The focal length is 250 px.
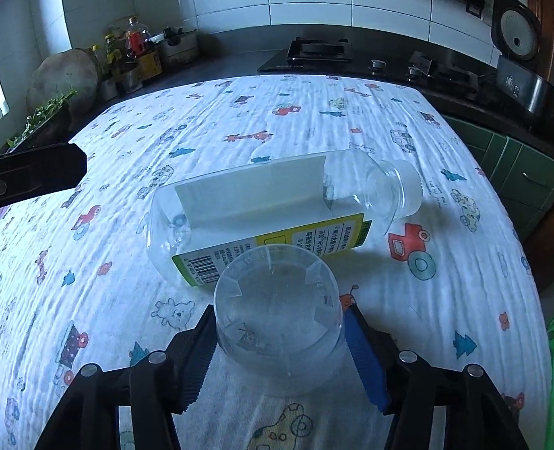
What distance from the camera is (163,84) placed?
618 millimetres

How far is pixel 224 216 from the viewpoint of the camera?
17.0cm

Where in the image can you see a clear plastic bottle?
(281,211)

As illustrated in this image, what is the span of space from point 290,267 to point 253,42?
3.584 feet

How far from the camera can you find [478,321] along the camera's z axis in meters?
0.105

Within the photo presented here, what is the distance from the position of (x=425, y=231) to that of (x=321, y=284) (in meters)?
0.109

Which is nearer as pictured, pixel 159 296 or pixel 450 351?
pixel 450 351

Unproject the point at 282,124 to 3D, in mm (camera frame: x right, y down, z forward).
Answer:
(6, -118, 274)

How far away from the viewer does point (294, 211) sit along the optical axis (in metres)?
0.174

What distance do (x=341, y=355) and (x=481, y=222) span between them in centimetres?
16.4

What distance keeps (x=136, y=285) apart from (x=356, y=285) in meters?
0.139

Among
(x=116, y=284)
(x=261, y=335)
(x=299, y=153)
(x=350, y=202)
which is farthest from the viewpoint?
(x=299, y=153)

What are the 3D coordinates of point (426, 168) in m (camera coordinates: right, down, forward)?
(0.145, -0.058, 0.206)

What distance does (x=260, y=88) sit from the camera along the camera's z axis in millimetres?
387

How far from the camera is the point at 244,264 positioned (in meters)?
0.098

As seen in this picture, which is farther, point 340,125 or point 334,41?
point 334,41

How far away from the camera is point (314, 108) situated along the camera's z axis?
0.306 metres

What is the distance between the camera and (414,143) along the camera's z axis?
24.1cm
